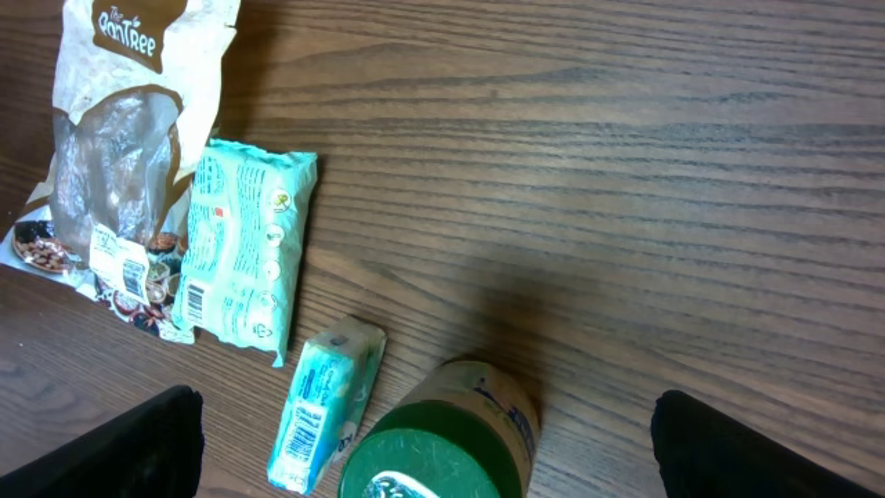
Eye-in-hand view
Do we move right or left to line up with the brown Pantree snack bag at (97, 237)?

left

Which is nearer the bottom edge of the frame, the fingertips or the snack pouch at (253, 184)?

the fingertips

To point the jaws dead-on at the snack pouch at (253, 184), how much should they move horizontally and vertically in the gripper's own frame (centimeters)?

left 9.9 cm, up 0.3 cm

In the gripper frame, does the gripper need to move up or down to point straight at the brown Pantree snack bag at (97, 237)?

down

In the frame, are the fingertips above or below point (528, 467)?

above

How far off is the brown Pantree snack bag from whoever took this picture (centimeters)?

27.5 cm

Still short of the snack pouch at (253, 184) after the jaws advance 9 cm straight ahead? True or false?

true

